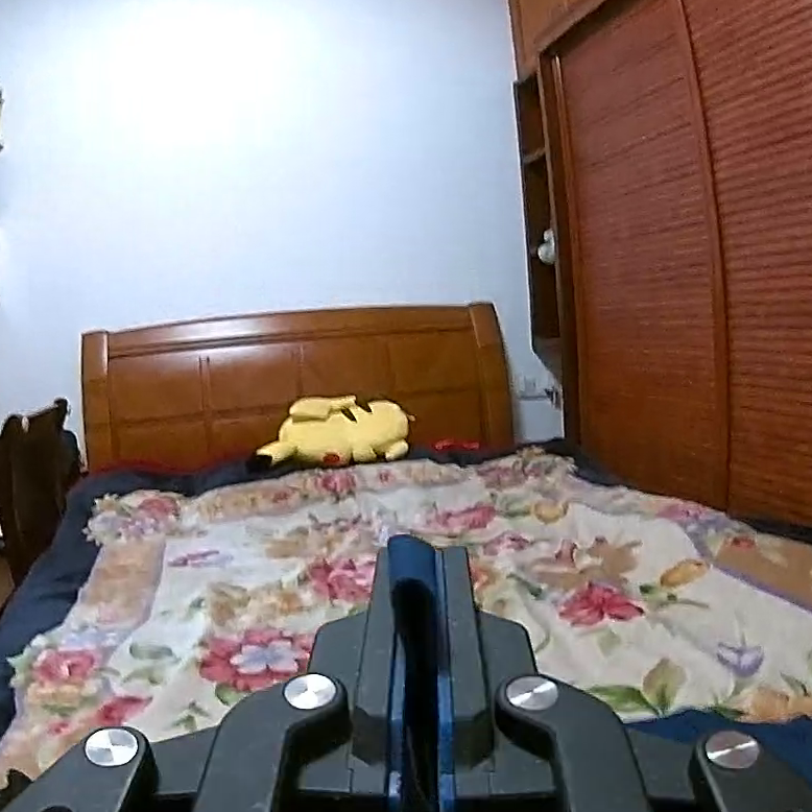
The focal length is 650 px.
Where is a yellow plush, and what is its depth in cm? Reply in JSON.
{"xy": [326, 430], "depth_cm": 188.6}
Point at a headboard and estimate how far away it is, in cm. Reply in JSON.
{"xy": [192, 392], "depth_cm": 195.1}
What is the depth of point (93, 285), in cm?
191.2
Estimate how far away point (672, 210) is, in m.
1.433
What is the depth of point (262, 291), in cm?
207.9
